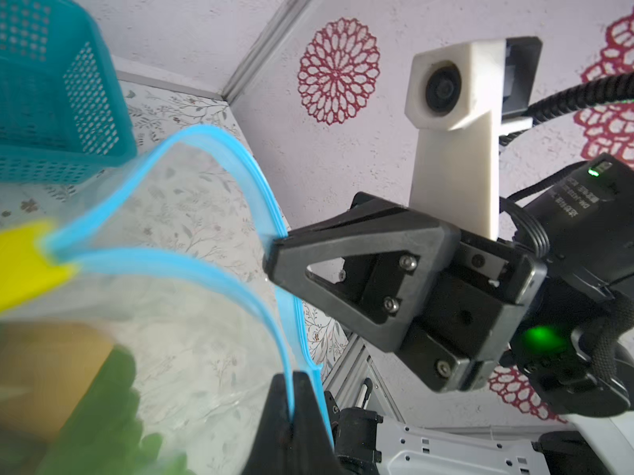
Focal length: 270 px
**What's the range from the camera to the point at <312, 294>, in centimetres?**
Approx. 11.8 centimetres

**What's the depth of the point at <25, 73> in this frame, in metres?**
Approx. 0.352 metres

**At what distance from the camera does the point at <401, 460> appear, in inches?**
Approx. 14.9 inches

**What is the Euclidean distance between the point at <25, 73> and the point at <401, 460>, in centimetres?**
Approx. 75.7 centimetres

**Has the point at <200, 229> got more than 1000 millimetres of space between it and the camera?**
Nope

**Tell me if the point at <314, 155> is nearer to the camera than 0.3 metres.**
Nope

